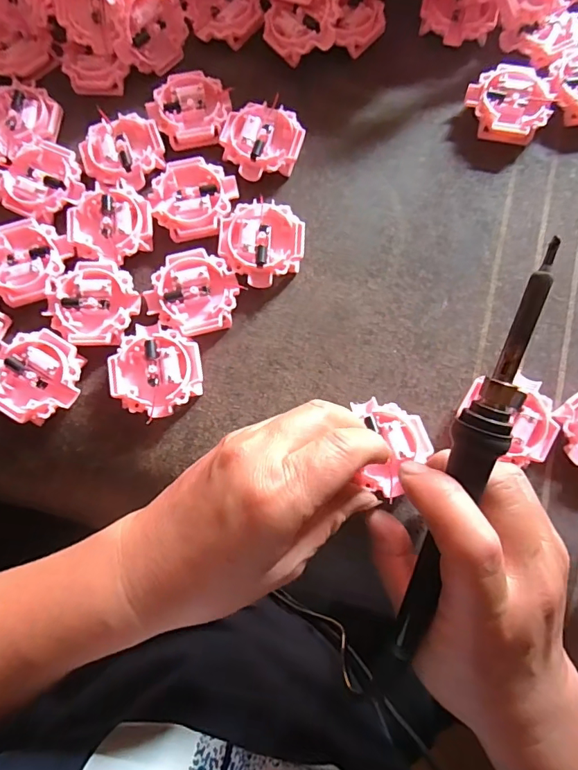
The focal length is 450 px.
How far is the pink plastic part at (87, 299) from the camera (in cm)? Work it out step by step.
Endpoints: (47, 303), (141, 303)
Actual size ≈ 5.8 cm
Size in pixels = 141 - 47 = 94 px
Depth = focal length · actual size / size in pixels = 450 · 5.8 / 94 = 27.8 cm
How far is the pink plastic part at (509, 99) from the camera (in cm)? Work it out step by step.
Endpoints: (464, 102), (554, 102)
Actual size ≈ 6.0 cm
Size in pixels = 554 - 464 = 90 px
Depth = focal length · actual size / size in pixels = 450 · 6.0 / 90 = 30.0 cm
